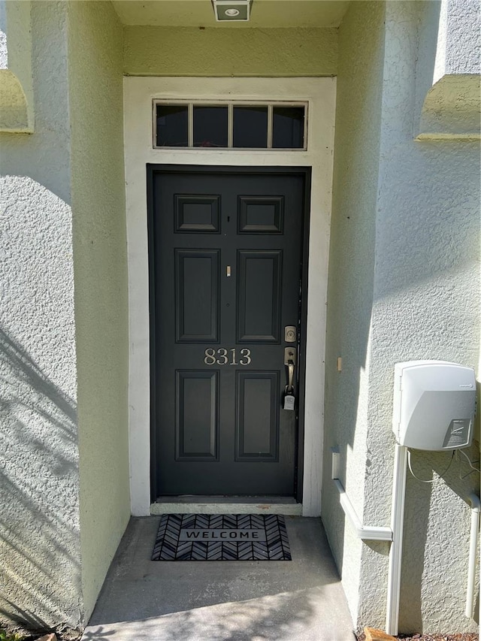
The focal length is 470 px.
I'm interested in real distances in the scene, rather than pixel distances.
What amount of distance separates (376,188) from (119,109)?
69.1 inches

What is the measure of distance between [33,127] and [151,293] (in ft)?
4.39

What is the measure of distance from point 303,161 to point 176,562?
269cm

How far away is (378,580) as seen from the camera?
7.92 feet

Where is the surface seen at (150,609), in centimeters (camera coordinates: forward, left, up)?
(255, 48, -156)

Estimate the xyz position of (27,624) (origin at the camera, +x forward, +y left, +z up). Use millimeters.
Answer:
(2438, 1096, -1566)

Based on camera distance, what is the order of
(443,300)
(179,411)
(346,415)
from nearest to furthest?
1. (443,300)
2. (346,415)
3. (179,411)

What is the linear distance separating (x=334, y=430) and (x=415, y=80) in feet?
6.64

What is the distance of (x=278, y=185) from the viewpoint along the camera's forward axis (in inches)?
128

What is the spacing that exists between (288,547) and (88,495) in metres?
1.36

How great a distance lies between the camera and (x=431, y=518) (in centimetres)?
241

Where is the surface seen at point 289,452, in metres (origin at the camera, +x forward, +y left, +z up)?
(3.45, -0.36, -0.96)

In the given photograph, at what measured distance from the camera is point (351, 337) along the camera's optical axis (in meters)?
2.69

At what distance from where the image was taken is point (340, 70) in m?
3.00

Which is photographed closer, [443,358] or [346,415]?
[443,358]

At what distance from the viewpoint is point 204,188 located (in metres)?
3.25

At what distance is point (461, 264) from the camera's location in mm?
2324

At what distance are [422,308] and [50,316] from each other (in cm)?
181

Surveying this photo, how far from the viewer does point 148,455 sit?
335 cm

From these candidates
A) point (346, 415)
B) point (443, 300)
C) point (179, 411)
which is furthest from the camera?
point (179, 411)

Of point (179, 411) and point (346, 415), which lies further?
point (179, 411)

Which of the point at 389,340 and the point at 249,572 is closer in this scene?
the point at 389,340

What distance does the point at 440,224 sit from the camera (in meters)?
2.31
